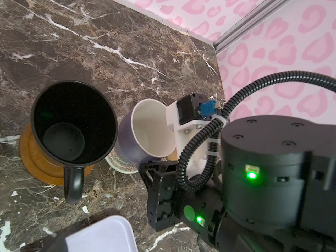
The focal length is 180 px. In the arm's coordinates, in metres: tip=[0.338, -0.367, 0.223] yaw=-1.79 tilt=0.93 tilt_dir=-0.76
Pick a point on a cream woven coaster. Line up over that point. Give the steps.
Cream woven coaster: pixel (120, 164)
Where the gripper would land: (65, 218)
Offset right in the image ~ 0.077 m
Offset up in the image ~ 0.081 m
Image right, in the arm's axes = (cos(yaw), sin(yaw)) = (cos(-1.79), sin(-1.79)) = (-0.217, -0.976)
Image up, in the arm's axes = (-sin(yaw), cos(yaw)) = (0.976, -0.217)
Move = offset right * image right + offset up * image up = 0.077 * (-0.217, -0.976) + 0.081 * (0.976, -0.217) = (0.062, -0.093) m
Target = tip + move = (0.338, -0.367) + (0.062, -0.093) = (0.400, -0.460) m
Length of the move = sqrt(0.062**2 + (-0.093)**2) = 0.112 m
Lined up to begin with (within 0.02 m)? 0.112 >= 0.02, so no
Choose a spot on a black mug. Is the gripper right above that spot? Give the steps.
Black mug: pixel (73, 129)
Where the gripper would land: (65, 218)
Offset right in the image ~ -0.009 m, ignoring height (the point only appears right of the landing spot because of the viewpoint)
Offset up in the image ~ 0.122 m
Image right, in the arm's axes = (cos(yaw), sin(yaw)) = (cos(-1.79), sin(-1.79)) = (-0.217, -0.976)
Image up, in the arm's axes = (-sin(yaw), cos(yaw)) = (0.976, -0.217)
Move = offset right * image right + offset up * image up = -0.009 * (-0.217, -0.976) + 0.122 * (0.976, -0.217) = (0.121, -0.018) m
Target = tip + move = (0.338, -0.367) + (0.121, -0.018) = (0.459, -0.385) m
Length of the move = sqrt(0.121**2 + (-0.018)**2) = 0.122 m
Lined up (within 0.02 m)? 0.122 >= 0.02, so no
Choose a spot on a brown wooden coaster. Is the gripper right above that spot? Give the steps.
Brown wooden coaster: pixel (35, 159)
Where the gripper would land: (65, 218)
Offset right in the image ~ -0.050 m
Offset up in the image ~ 0.075 m
Image right, in the arm's axes = (cos(yaw), sin(yaw)) = (cos(-1.79), sin(-1.79)) = (-0.217, -0.976)
Image up, in the arm's axes = (-sin(yaw), cos(yaw)) = (0.976, -0.217)
Move = offset right * image right + offset up * image up = -0.050 * (-0.217, -0.976) + 0.075 * (0.976, -0.217) = (0.084, 0.033) m
Target = tip + move = (0.338, -0.367) + (0.084, 0.033) = (0.422, -0.334) m
Length of the move = sqrt(0.084**2 + 0.033**2) = 0.090 m
Lined up (within 0.02 m)? 0.090 >= 0.02, so no
